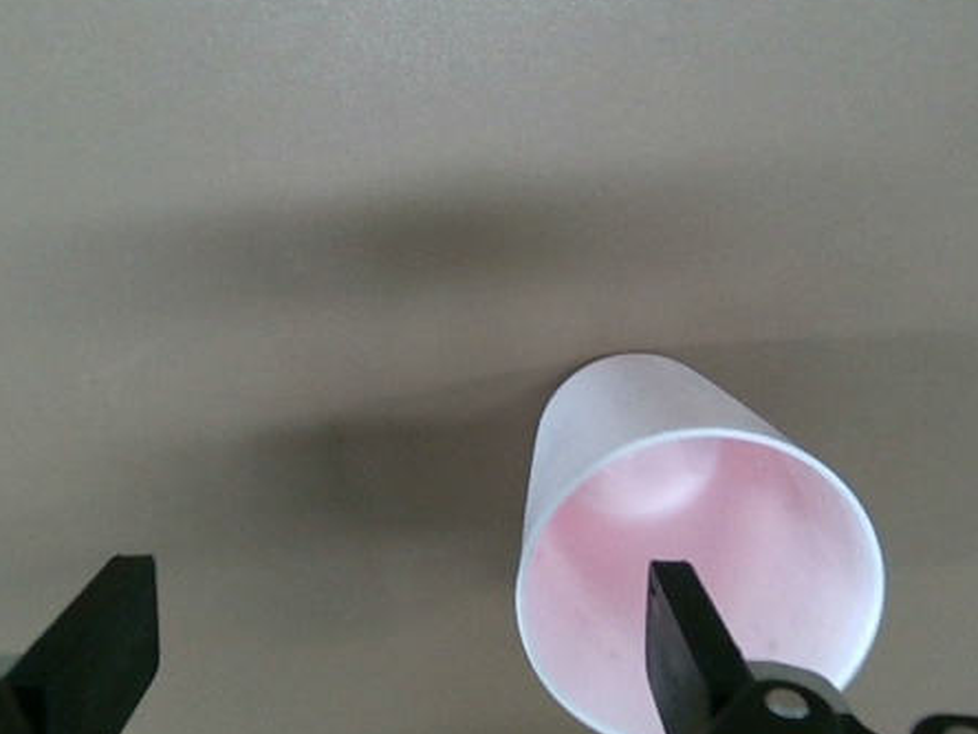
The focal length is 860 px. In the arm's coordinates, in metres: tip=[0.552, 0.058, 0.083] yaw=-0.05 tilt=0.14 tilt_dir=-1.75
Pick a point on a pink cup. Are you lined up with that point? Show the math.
Pink cup: pixel (655, 468)
Going straight down, the gripper lands at: (428, 401)
Offset right in the image ≈ 0.067 m
Offset up in the image ≈ -0.022 m
Image right, in the arm's axes = (cos(yaw), sin(yaw)) = (cos(-0.05), sin(-0.05)) = (0.999, -0.050)
Image up, in the arm's axes = (-sin(yaw), cos(yaw)) = (0.050, 0.999)
Move = offset right × image right + offset up × image up = 0.067 × (0.999, -0.050) + (-0.022) × (0.050, 0.999) = (0.066, -0.025) m
Target = tip + move = (0.552, 0.058) + (0.066, -0.025) = (0.618, 0.033) m
Length of the move = √(0.066² + (-0.025)²) = 0.071 m
Lined up (within 0.02 m)? 0.071 ≥ 0.02, so no
